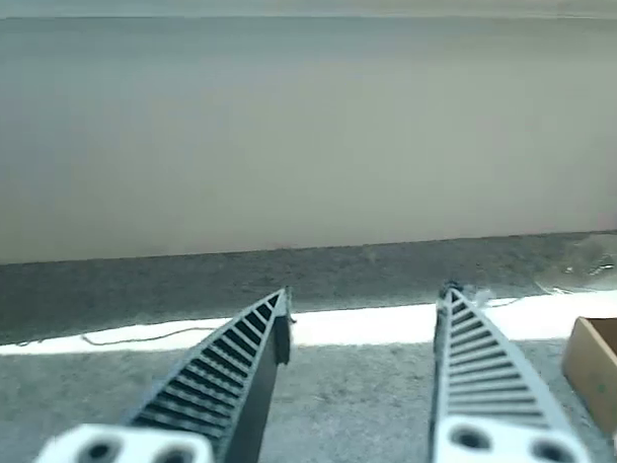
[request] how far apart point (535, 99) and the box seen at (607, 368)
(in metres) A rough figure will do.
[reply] Around 0.29 metres, point to point.
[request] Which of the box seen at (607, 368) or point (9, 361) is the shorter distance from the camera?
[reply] The box seen at (607, 368) is nearer.
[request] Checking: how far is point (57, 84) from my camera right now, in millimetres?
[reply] Point (57, 84) sits about 421 millimetres away.
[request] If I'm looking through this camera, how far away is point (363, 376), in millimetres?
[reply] About 345 millimetres from the camera.
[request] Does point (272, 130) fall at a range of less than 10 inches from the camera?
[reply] no
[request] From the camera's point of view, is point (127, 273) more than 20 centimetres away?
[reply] yes
